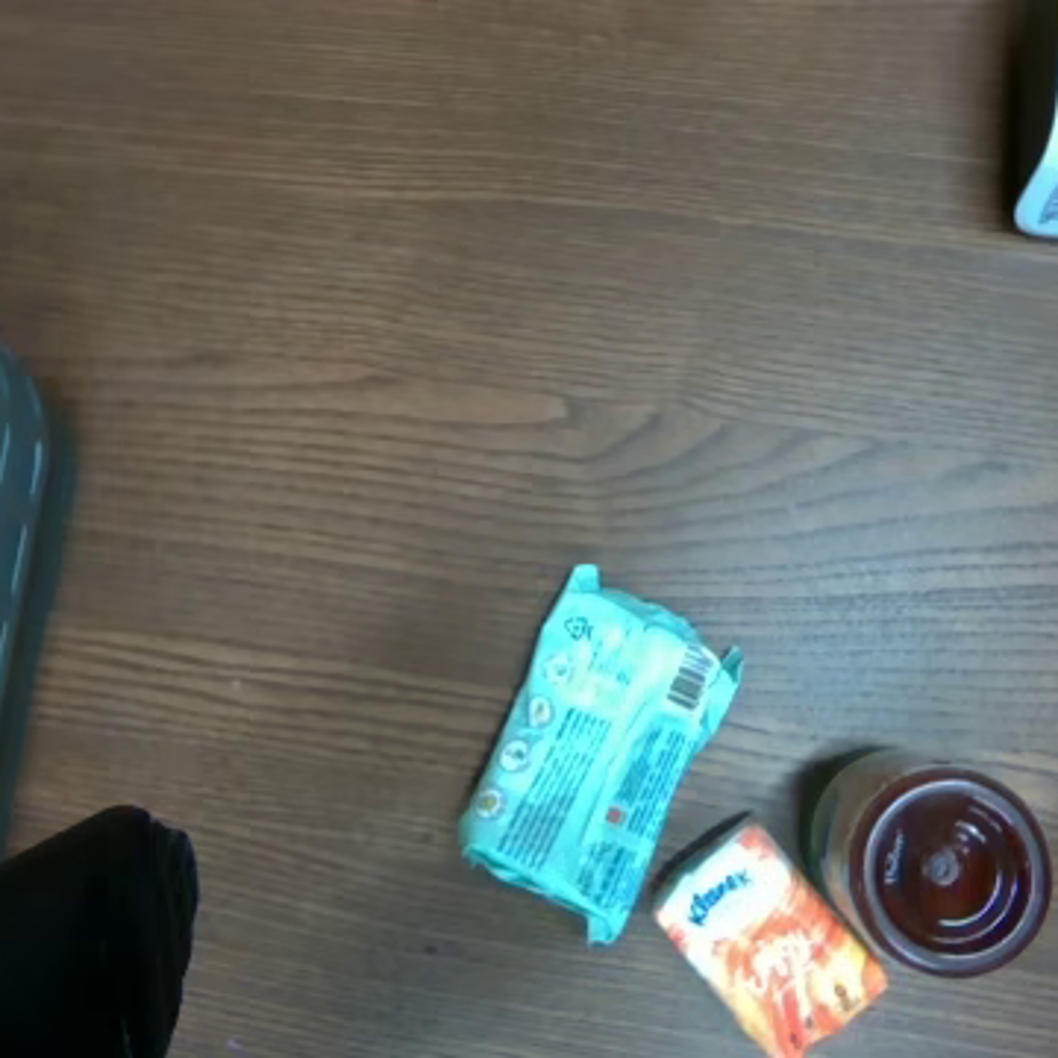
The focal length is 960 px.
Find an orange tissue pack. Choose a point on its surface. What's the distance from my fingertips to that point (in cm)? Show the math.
Where the fingertips would meet: pixel (619, 869), depth ~ 9.5 cm
Orange tissue pack: pixel (747, 921), depth ~ 34.6 cm
Forward = object depth - fingertip depth = 34.6 - 9.5 = 25.1 cm
Right of the fingertips ~ 4.4 cm
Down from the fingertips ~ 10.8 cm
Distance = sqrt(forward**2 + right**2 + down**2) = sqrt(25.1**2 + 4.4**2 + 10.8**2) = 27.7 cm
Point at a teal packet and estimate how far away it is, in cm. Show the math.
Location: (630, 689)
Edges: (530, 887), (663, 609)
Apparent span = sqrt((663 - 530)**2 + (887 - 609)**2) = 308 px
Actual span ~ 11.4 cm
Depth = focal length * actual span / apparent span = 960 * 11.4 / 308 = 35.5 cm
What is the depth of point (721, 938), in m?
0.35
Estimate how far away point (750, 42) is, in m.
0.43
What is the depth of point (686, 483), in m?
0.40
